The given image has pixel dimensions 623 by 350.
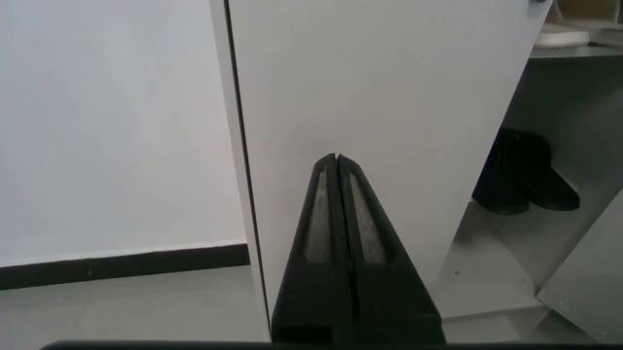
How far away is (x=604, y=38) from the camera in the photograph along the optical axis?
12.84 inches

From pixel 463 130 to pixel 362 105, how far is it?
0.352 feet

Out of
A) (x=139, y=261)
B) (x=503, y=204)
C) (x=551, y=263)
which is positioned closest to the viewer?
(x=503, y=204)

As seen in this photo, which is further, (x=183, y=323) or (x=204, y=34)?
(x=183, y=323)

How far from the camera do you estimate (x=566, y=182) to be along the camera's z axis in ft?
1.455

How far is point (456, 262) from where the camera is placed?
1.935 feet

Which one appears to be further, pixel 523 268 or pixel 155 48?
pixel 523 268

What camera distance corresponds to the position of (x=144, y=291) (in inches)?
25.99

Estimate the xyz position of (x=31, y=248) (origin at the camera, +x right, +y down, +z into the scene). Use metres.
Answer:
(-0.543, 0.133, 0.614)

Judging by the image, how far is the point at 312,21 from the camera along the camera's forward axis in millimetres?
219

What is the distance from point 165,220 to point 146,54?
1.047 ft

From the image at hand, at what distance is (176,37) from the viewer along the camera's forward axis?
43.3cm

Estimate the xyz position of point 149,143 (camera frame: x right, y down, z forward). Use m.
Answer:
(-0.264, -0.061, 0.520)

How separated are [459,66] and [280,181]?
0.181 m

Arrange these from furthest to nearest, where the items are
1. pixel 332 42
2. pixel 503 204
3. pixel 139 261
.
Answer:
1. pixel 139 261
2. pixel 503 204
3. pixel 332 42

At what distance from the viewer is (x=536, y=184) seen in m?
0.443

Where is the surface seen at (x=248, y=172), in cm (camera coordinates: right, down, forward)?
(-5.4, -0.7, 28.4)

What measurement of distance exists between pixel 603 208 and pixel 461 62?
0.351 m

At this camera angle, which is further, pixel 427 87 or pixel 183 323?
pixel 183 323

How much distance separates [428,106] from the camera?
27.4 cm

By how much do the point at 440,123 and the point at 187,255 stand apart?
58.3cm

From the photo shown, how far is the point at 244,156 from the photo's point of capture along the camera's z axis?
10.76 inches

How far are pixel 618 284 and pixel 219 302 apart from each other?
0.659 metres
